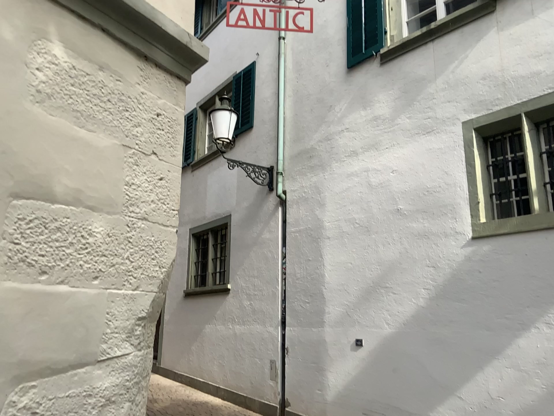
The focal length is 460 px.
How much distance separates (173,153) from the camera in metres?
2.13

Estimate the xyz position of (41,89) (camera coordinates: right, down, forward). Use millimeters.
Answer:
(-808, -417, 1609)

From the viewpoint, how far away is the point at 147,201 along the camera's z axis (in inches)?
77.1

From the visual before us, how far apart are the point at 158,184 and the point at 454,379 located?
3974mm

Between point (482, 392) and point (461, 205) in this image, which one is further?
point (461, 205)

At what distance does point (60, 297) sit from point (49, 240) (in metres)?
0.20

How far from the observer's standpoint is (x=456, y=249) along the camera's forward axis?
481 cm

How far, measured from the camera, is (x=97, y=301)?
1.70m

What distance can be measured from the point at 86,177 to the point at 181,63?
0.81 m

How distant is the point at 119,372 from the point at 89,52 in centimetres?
124

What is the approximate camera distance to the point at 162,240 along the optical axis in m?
2.00

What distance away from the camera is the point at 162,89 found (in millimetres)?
2119

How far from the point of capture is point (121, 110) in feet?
6.23

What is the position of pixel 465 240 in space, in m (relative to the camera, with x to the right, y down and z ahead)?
(1.99, 0.33, 4.76)

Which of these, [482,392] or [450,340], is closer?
[482,392]

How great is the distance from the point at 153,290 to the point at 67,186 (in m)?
0.55

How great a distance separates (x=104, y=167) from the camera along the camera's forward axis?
5.88ft

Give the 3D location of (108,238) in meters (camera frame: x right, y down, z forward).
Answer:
(-0.63, 0.12, 1.77)

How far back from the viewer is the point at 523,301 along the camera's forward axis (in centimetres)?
423

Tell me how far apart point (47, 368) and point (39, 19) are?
47.6 inches
